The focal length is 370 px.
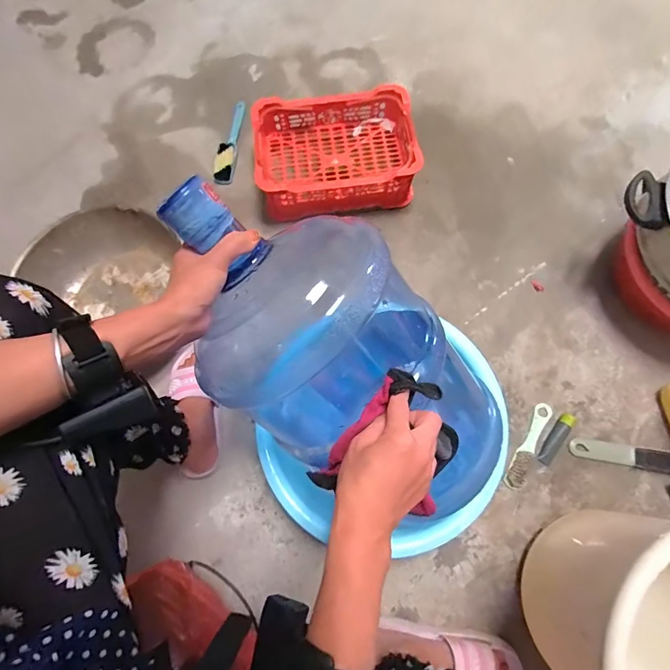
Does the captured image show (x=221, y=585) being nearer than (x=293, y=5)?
Yes

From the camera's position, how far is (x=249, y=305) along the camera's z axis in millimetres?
461

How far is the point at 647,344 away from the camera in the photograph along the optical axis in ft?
2.345

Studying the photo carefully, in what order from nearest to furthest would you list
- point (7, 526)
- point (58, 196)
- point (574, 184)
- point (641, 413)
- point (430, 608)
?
point (7, 526)
point (430, 608)
point (641, 413)
point (574, 184)
point (58, 196)

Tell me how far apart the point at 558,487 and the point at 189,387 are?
2.184ft

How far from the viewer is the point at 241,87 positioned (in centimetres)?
94.8

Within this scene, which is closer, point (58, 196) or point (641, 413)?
point (641, 413)

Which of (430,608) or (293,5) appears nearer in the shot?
(430,608)

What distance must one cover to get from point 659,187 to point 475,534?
0.638 m

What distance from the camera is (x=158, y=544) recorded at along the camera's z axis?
0.624 m

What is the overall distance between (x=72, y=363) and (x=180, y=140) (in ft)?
2.628

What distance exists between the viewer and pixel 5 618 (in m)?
0.282

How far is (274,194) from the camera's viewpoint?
2.417 feet

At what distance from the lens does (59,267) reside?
2.559ft

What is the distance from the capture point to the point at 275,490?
557mm

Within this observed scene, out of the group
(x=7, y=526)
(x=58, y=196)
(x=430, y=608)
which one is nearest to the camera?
(x=7, y=526)

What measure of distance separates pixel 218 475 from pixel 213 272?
45.8cm

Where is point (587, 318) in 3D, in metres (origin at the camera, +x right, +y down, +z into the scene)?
(0.494, -0.032, 0.732)

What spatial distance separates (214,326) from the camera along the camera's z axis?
0.460m

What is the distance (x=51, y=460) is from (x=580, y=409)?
0.774 metres

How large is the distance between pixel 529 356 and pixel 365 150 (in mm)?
555

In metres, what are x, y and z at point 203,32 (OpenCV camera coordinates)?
(-0.358, -0.827, 1.020)

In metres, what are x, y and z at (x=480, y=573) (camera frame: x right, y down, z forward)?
(0.238, 0.390, 0.610)
